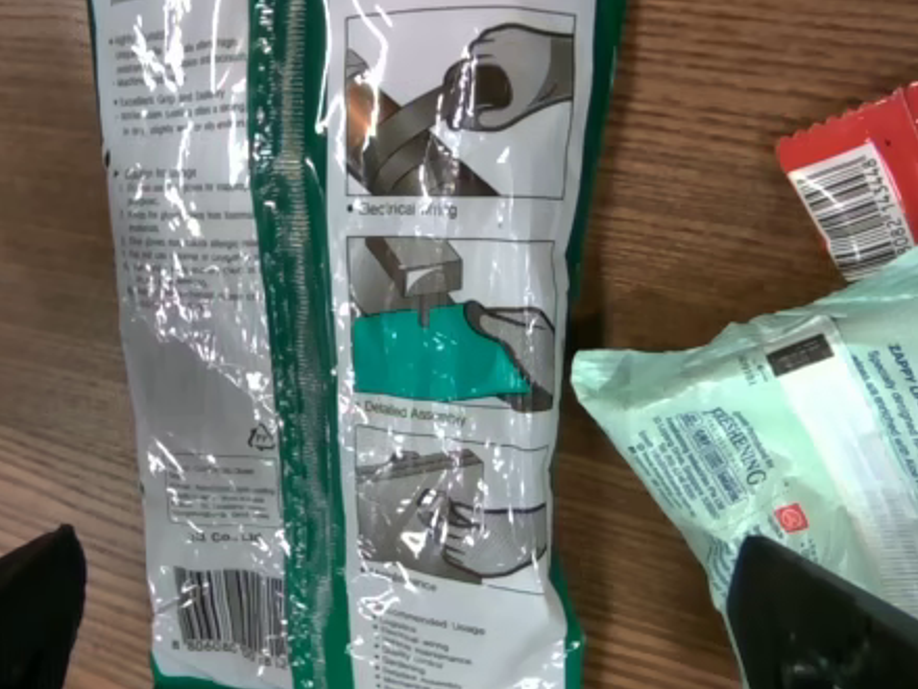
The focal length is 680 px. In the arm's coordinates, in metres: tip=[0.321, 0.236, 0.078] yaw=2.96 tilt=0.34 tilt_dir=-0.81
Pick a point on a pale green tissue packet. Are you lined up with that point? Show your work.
Pale green tissue packet: pixel (827, 435)
Spot straight below the gripper: (486, 408)
Error right in the image ≈ 0.067 m
Error up in the image ≈ 0.006 m (as if seen from straight overhead; perspective puts the point's pixel below the landing spot)
Image right, in the arm's axes = (cos(yaw), sin(yaw)) = (cos(2.96), sin(2.96)) = (-0.984, 0.181)
Image up, in the arm's axes = (-sin(yaw), cos(yaw)) = (-0.181, -0.984)
Move = error right × image right + error up × image up = 0.067 × (-0.984, 0.181) + 0.006 × (-0.181, -0.984) = (-0.067, 0.006) m
Target = tip + move = (0.321, 0.236) + (-0.067, 0.006) = (0.254, 0.242) m
Distance to move = √((-0.067)² + 0.006²) = 0.067 m
Lined up (within 0.02 m)? 0.067 ≥ 0.02, so no
